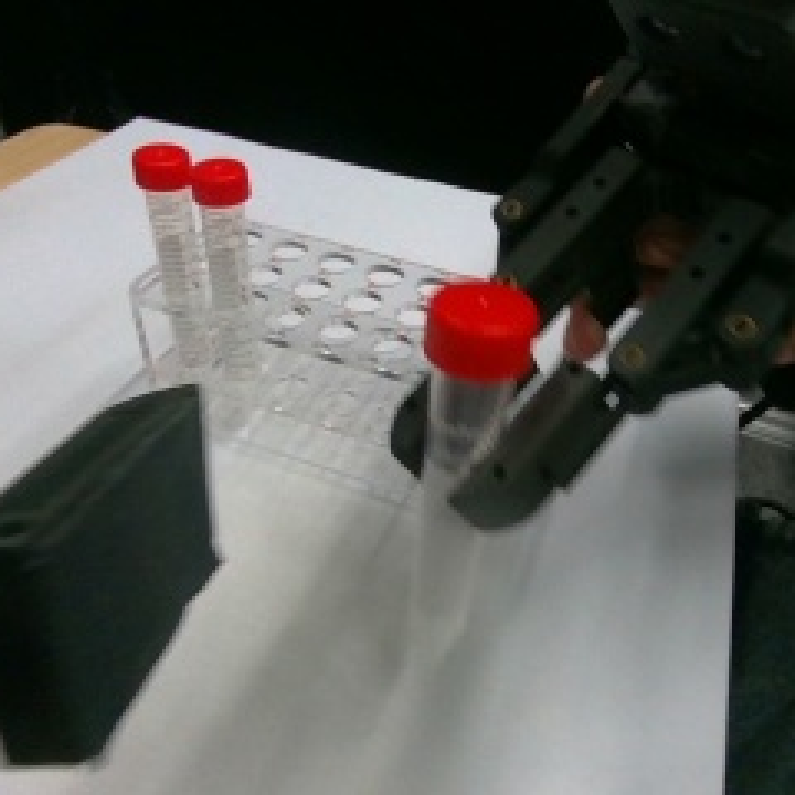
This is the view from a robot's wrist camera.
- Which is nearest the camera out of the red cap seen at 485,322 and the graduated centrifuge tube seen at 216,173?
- The red cap, it seems.
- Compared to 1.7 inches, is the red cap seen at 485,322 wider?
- No.
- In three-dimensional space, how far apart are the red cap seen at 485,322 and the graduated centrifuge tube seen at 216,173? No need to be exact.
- Straight line: 17 centimeters.
